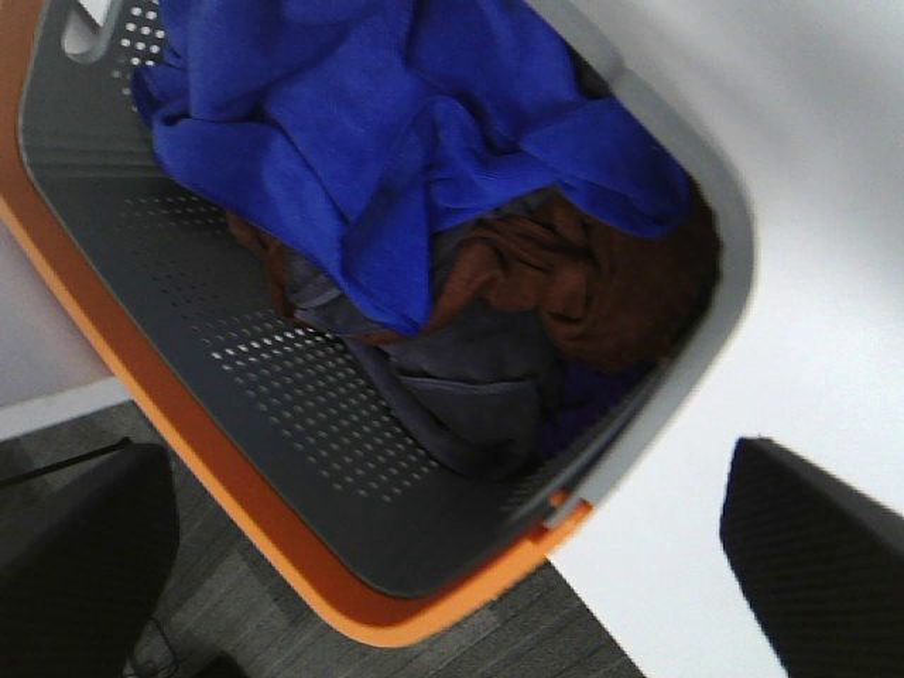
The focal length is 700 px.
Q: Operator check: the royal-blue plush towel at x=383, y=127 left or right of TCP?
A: Confirmed: left.
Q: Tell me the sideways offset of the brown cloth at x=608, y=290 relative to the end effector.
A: Roughly 8.9cm right for the brown cloth at x=608, y=290.
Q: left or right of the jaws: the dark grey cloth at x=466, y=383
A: I'm going with right.
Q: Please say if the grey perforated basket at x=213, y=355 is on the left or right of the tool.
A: left
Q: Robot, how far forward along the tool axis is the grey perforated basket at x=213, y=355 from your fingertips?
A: 26.3cm more.
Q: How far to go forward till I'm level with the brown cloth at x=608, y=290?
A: 25.3cm forward.
